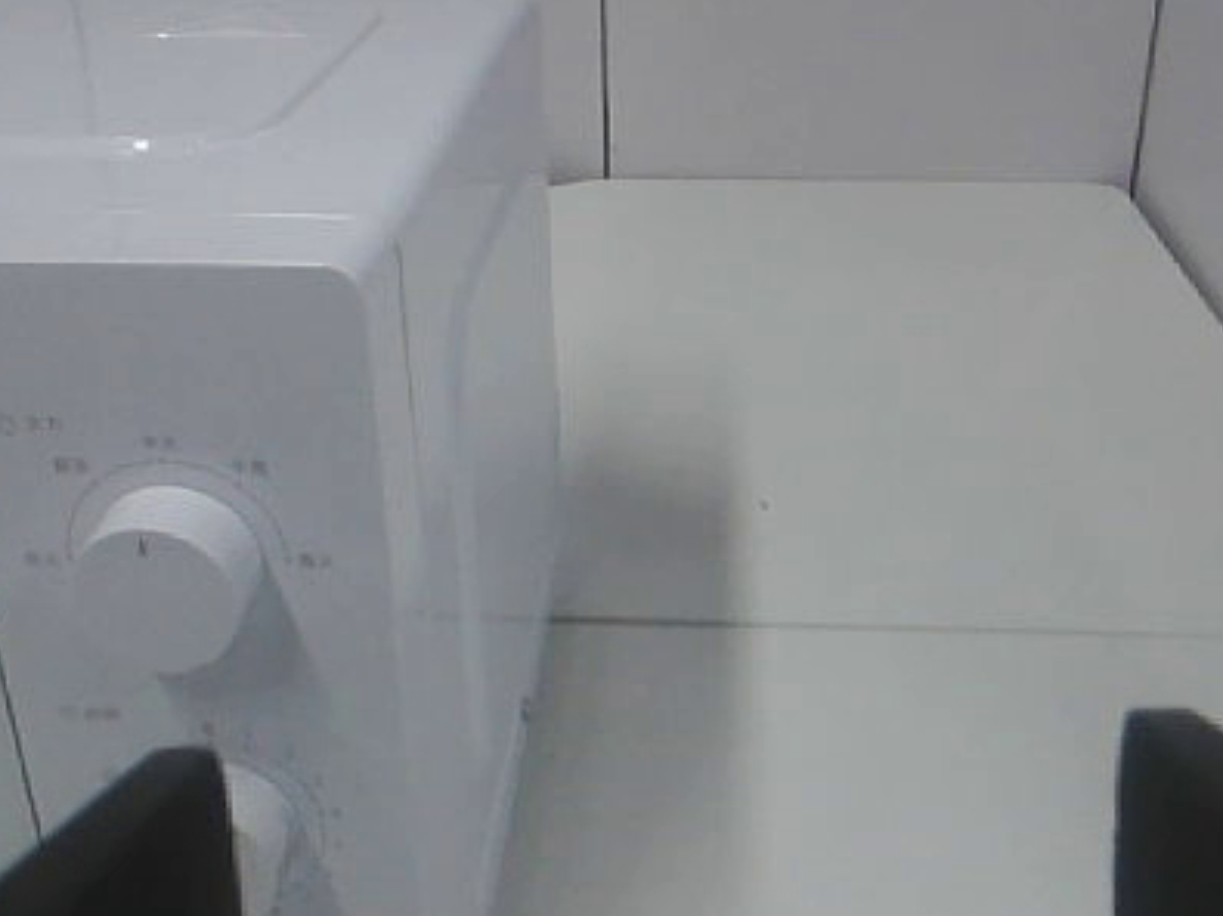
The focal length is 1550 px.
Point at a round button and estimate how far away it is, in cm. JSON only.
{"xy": [168, 564], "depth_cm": 31.6}
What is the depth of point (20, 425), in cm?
31.5
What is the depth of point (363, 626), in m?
0.338
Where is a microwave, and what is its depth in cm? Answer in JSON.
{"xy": [113, 354], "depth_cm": 30.8}
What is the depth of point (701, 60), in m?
0.968
